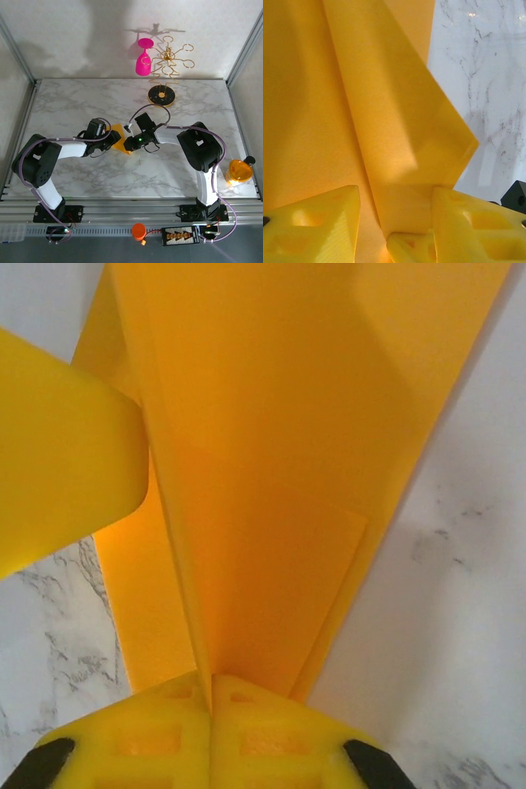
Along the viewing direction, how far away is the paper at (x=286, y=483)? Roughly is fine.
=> Roughly 89 millimeters.
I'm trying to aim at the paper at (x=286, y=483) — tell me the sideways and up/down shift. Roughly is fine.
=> I'd say 15 millimeters right and 43 millimeters up.
